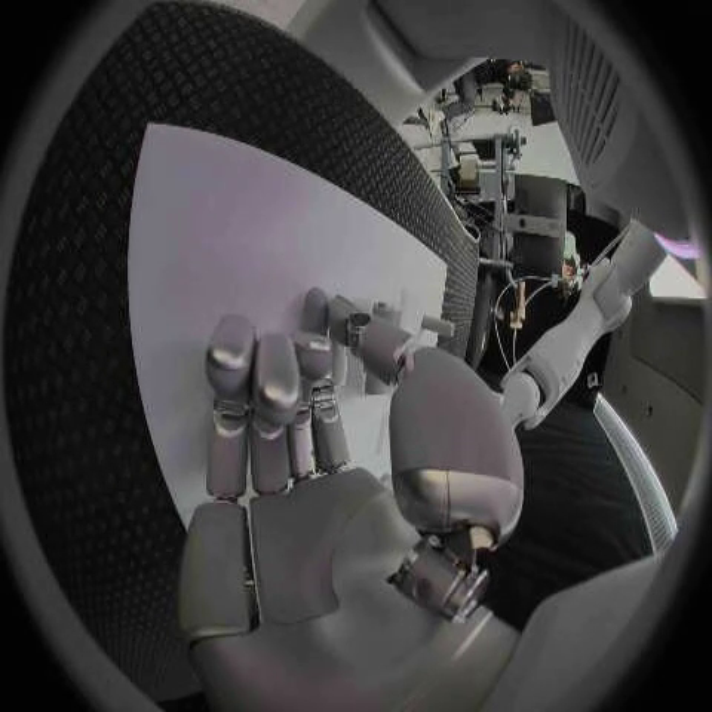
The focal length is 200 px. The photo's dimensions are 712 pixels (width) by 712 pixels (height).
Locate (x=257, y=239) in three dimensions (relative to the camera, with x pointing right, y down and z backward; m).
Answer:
(-0.054, -0.051, -0.098)

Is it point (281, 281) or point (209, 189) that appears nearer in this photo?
point (209, 189)

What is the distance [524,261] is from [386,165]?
118.0 cm

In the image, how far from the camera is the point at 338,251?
14.2 cm

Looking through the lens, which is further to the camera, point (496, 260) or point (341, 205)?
point (496, 260)

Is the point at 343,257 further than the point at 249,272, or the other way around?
the point at 343,257

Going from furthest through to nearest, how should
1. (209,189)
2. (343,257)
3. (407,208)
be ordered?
(407,208), (343,257), (209,189)

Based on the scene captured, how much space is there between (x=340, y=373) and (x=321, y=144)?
0.136m

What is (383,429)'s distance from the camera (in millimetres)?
253

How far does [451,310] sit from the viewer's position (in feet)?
1.307

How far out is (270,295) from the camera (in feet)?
0.365

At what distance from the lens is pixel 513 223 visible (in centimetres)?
79.0

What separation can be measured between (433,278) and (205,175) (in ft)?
0.958

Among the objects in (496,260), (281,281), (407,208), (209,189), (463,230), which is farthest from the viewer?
(496,260)

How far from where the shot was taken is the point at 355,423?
20.3cm

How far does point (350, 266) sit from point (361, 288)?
0.020 meters

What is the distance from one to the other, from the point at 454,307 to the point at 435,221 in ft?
0.646

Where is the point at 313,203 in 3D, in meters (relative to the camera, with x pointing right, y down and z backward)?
(-0.026, -0.080, -0.118)

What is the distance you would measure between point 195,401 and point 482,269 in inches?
54.04

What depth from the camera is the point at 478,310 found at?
3.855 feet

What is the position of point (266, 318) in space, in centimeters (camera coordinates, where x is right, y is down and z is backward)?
(-5.2, -1.7, -11.2)

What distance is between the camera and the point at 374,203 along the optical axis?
0.160 metres

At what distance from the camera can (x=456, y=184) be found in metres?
1.006
